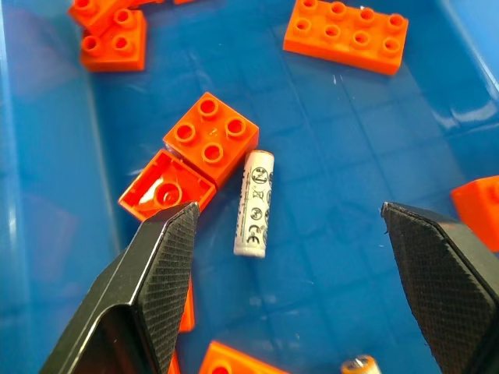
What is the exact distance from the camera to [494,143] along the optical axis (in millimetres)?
156

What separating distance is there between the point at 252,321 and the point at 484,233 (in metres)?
0.11

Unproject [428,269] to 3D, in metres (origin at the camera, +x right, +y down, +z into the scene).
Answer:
(0.045, 0.020, 0.075)

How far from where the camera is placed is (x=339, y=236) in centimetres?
14.5

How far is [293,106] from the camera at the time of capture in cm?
16.3

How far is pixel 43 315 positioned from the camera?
0.08m

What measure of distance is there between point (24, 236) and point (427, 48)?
20.8 centimetres

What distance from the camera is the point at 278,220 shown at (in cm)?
14.6

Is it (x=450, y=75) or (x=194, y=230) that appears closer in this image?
(x=194, y=230)

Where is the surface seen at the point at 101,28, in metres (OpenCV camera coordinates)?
(-0.075, -0.082, 0.158)

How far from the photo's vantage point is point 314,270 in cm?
14.0

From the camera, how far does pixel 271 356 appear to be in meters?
0.13

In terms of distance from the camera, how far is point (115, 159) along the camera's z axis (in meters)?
0.15

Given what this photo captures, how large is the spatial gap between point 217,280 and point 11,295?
3.03 inches

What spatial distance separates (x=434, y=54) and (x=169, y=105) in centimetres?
15.0

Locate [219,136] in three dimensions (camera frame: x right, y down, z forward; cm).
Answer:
(-1.1, -2.3, 13.6)

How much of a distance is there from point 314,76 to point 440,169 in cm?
8.1

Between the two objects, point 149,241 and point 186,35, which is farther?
point 186,35

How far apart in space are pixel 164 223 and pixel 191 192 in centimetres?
5.8

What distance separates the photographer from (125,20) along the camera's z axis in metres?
0.16
